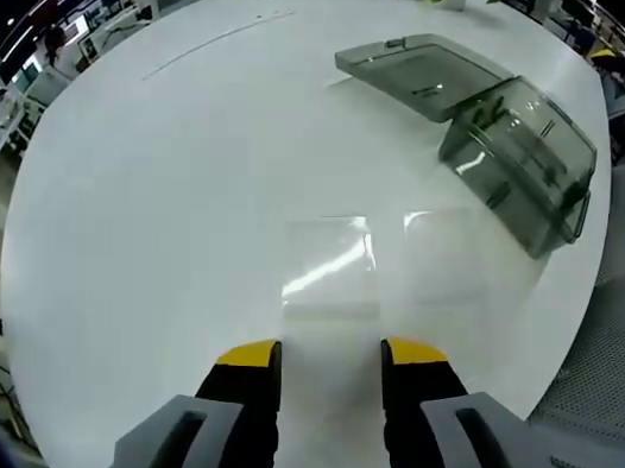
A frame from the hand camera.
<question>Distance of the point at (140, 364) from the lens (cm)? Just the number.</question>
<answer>11.9</answer>
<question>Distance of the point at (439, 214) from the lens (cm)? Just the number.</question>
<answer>14.7</answer>
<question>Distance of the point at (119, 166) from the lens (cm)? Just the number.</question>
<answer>18.9</answer>
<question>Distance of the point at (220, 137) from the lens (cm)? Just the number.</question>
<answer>18.7</answer>
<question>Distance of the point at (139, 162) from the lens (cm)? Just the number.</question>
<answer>18.7</answer>
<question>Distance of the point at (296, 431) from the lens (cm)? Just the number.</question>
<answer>10.3</answer>
